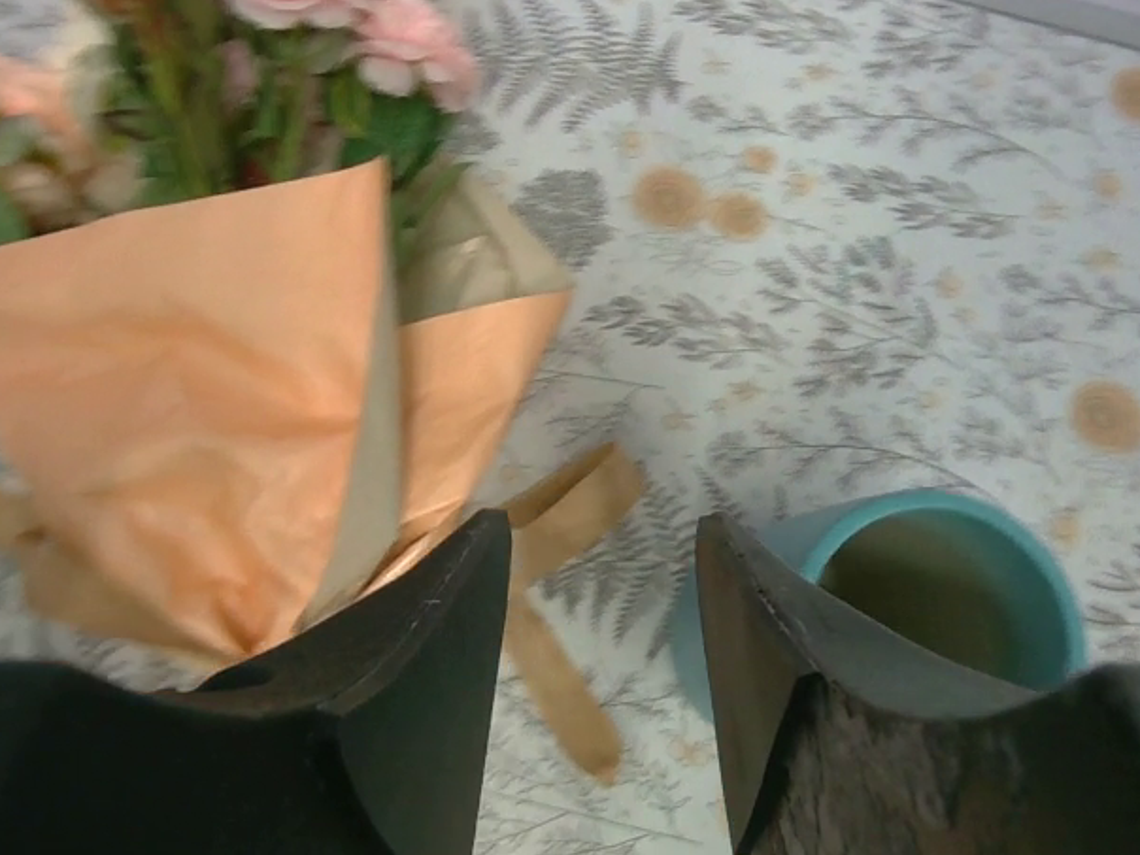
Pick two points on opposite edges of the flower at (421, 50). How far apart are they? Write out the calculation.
Real size ≈ 6.0 cm
Edge pixels: (358, 32), (476, 66)
Size in pixels = √((476 - 358)² + (66 - 32)²) = 123 px
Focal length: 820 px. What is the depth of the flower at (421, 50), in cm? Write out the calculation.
Distance = focal length × real size / size in pixels = 820 × 6.0 / 123 = 40.0 cm
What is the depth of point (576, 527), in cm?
39.1
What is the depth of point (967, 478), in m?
0.42
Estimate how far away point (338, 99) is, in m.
0.41
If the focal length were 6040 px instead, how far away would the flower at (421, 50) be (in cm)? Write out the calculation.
Distance = focal length × real size / size in pixels = 6040 × 6.0 / 123 = 294.6 cm
